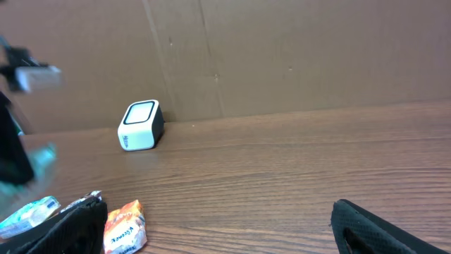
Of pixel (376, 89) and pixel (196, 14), pixel (376, 89) is lower.
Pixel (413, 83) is four centimetres above the work surface.
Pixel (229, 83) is nine centimetres above the work surface.
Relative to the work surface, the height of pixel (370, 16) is twenty centimetres.
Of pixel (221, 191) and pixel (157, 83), pixel (221, 191) is lower.
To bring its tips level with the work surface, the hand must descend eighteen centimetres.
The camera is twenty-five centimetres above the work surface.
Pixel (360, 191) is zero centimetres above the work surface.
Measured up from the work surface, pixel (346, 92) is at four centimetres.
